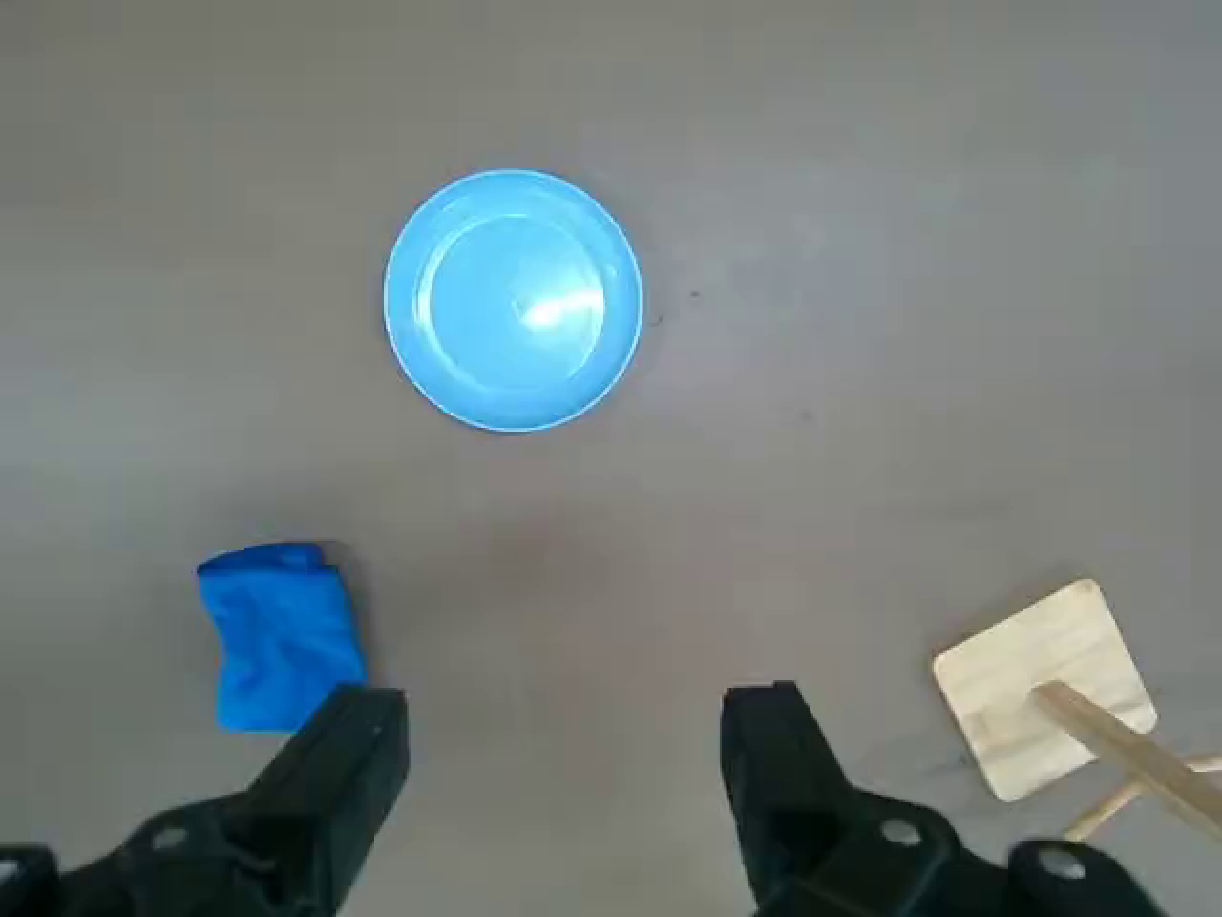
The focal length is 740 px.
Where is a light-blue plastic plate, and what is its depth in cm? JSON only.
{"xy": [516, 297], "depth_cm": 58.1}
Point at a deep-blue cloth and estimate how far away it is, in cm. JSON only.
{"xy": [277, 606], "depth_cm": 57.3}
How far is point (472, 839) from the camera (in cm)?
65.4
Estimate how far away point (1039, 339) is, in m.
0.608
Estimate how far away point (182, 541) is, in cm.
60.5
